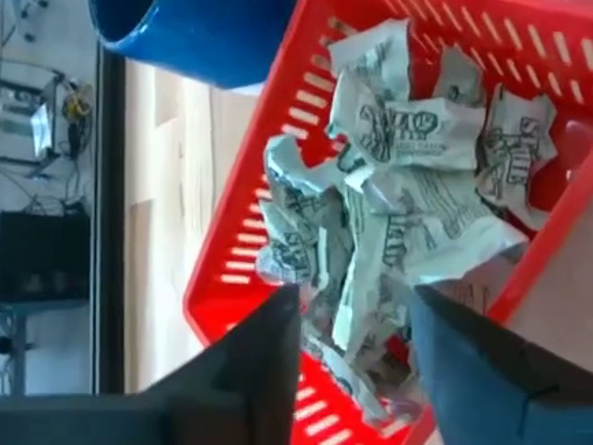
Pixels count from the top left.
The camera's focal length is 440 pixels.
Question: the depth at the spot at pixel [470, 366]? A rough figure will do. Spell it out.
Answer: Seventy-two millimetres

Question: the depth at the spot at pixel [406, 144]? A rough figure will do. Spell it out.
Answer: One hundred thirty-six millimetres

Question: the depth at the spot at pixel [37, 191]? A rough figure will do. Spell it out.
Answer: Two thousand eight hundred seventy-seven millimetres

Question: the depth at the spot at pixel [275, 367]? A rough figure will do. Spell it out.
Answer: Seventy-two millimetres

Question: the depth at the spot at pixel [266, 88]? A rough figure will do. Spell it out.
Answer: One hundred sixty-four millimetres

Question: the depth at the spot at pixel [259, 396]? A rough figure will do. Spell it out.
Answer: Sixty-two millimetres

Question: Could you check if the spot at pixel [430, 32] is closer to the camera than 96 millimetres? True or false?
Answer: False

